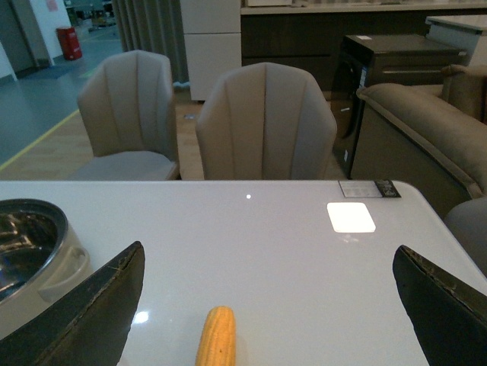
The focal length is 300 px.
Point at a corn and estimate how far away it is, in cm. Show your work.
Location: (217, 338)
Edges: (201, 335), (235, 336)
Apparent span = √((235 − 201)² + (336 − 335)²) = 34 px
Physical span ≈ 4.4 cm
Distance = focal length × physical span ÷ apparent span = 300 × 4.4 ÷ 34 = 38.8 cm
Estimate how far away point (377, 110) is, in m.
1.567
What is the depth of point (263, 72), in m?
1.018
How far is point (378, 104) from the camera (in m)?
1.573
